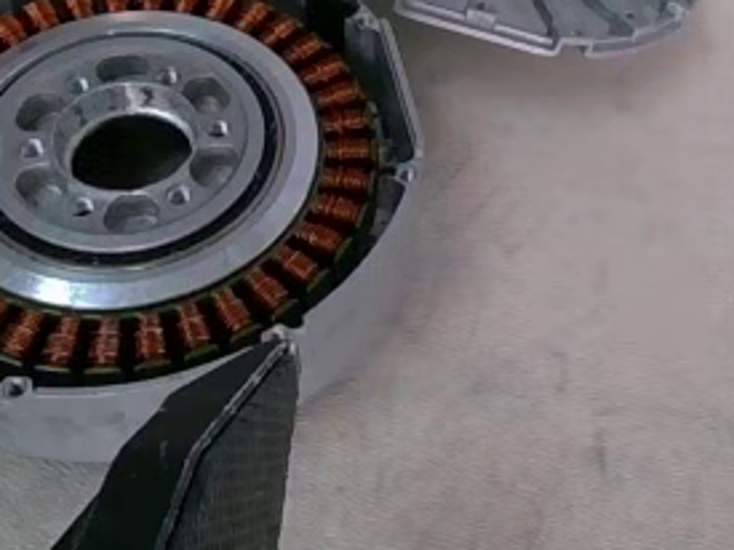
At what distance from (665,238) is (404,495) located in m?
0.066

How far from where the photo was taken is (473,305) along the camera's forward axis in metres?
0.173

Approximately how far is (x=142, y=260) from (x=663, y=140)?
9.9 centimetres

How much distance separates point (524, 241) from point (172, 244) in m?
0.061

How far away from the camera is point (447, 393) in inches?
6.46

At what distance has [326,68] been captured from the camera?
0.559 ft

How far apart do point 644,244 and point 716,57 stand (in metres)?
0.052

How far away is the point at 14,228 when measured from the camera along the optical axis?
0.153m

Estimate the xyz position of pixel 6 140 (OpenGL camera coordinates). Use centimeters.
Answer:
(-5.1, 2.0, -15.9)

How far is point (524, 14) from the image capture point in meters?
0.180

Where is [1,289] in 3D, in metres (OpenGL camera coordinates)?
(-0.048, -0.002, -0.149)

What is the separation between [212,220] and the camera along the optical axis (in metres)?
0.153

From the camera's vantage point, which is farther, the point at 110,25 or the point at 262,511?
the point at 110,25

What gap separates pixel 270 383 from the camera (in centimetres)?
9.6

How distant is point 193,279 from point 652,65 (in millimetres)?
106

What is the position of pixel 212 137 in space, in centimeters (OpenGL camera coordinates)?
(-2.3, 2.1, -16.1)

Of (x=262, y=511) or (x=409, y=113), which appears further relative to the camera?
(x=409, y=113)

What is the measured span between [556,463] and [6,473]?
7.8cm

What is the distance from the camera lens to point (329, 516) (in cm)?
15.3

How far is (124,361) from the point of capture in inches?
5.80
